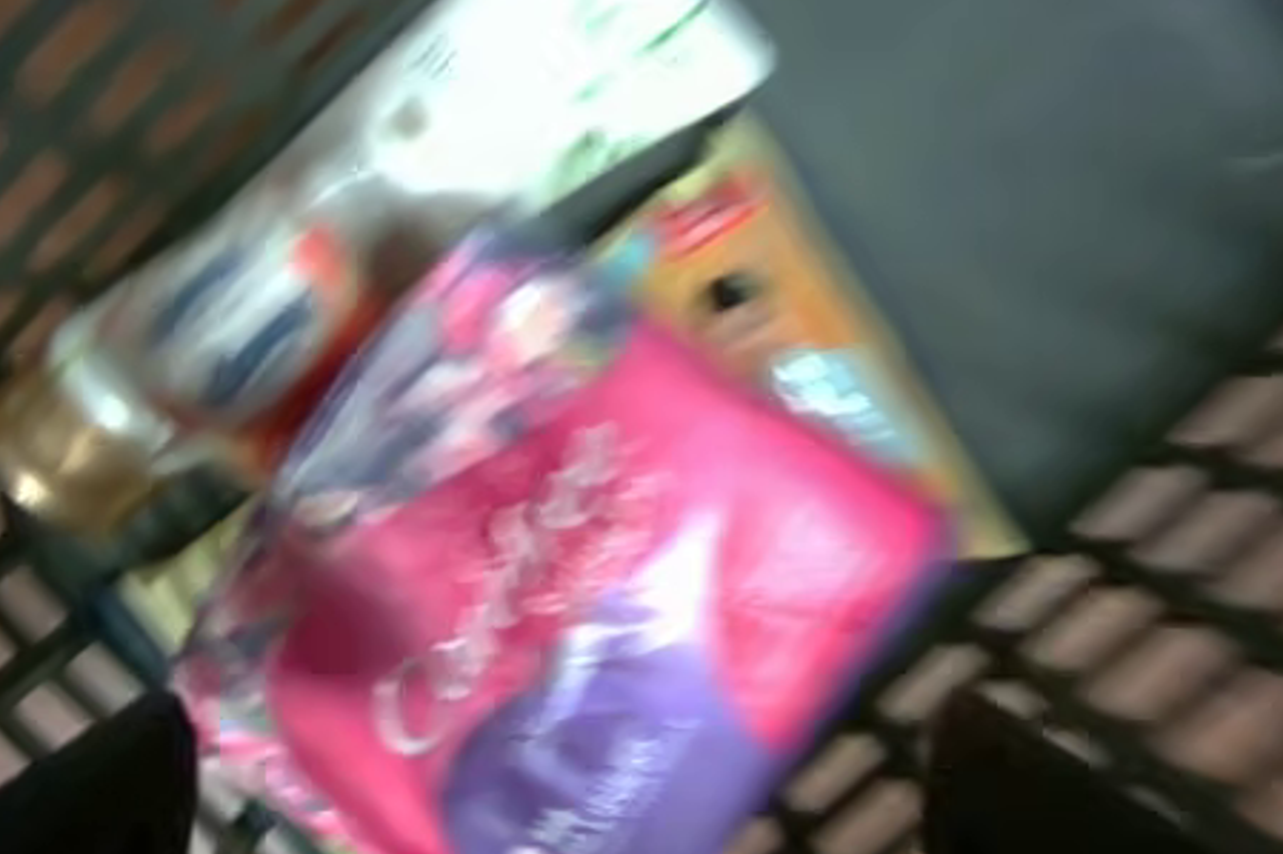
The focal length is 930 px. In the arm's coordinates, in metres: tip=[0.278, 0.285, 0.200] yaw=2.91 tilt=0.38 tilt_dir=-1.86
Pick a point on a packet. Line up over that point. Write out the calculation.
Packet: pixel (561, 598)
Spot straight below the gripper: (529, 556)
Gap right in the picture ≈ 0.006 m
Gap up in the picture ≈ -0.008 m
Picture right, in the arm's axes = (cos(yaw), sin(yaw)) = (cos(2.91), sin(2.91)) = (-0.973, 0.230)
Picture up, in the arm's axes = (-sin(yaw), cos(yaw)) = (-0.230, -0.973)
Move = gap right × picture right + gap up × picture up = 0.006 × (-0.973, 0.230) + (-0.008) × (-0.230, -0.973) = (-0.004, 0.009) m
Target = tip + move = (0.278, 0.285) + (-0.004, 0.009) = (0.274, 0.294) m
Length of the move = √((-0.004)² + 0.009²) = 0.010 m
Lined up before moving (within 0.02 m)? 0.010 < 0.02, so yes
